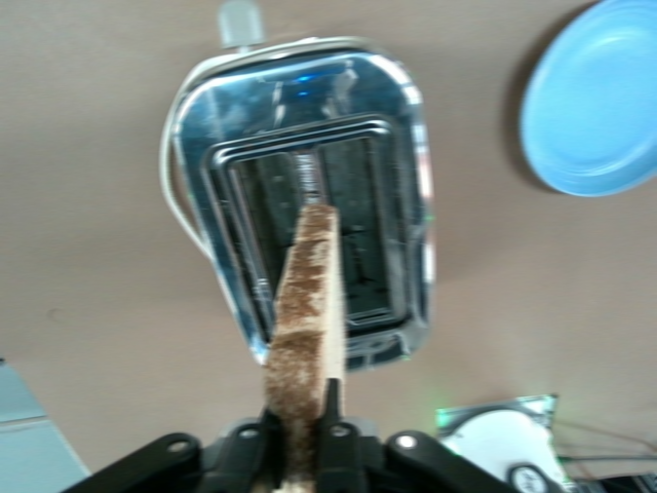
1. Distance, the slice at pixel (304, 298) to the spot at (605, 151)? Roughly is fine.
0.45 meters.
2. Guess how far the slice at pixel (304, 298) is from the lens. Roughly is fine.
0.15 meters.
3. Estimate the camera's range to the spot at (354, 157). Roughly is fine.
0.25 meters.
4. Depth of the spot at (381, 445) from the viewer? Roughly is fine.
0.12 meters.
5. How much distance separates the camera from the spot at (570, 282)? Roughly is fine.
0.53 meters.
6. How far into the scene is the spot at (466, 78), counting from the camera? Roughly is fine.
0.40 meters.
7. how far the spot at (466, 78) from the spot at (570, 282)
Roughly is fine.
0.32 meters.
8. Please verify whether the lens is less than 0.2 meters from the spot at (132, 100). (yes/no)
No.
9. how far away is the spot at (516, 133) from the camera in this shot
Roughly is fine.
0.43 meters.
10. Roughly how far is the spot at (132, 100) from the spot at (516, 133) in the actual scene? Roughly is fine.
0.40 meters.
